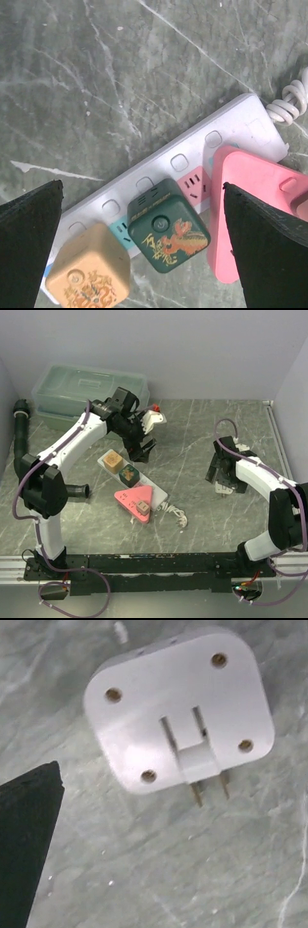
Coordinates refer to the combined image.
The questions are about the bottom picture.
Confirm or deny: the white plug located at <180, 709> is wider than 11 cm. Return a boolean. False
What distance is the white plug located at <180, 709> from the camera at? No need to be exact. ~16 cm
